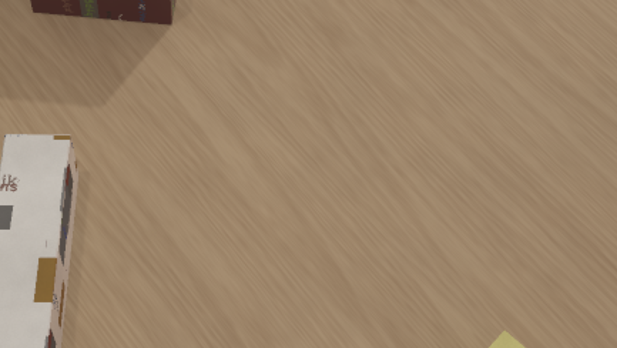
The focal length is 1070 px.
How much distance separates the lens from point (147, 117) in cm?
67.6

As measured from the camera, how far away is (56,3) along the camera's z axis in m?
0.70

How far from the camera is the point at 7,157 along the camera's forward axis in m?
0.60

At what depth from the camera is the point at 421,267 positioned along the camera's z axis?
638mm

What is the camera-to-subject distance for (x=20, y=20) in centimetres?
70.8
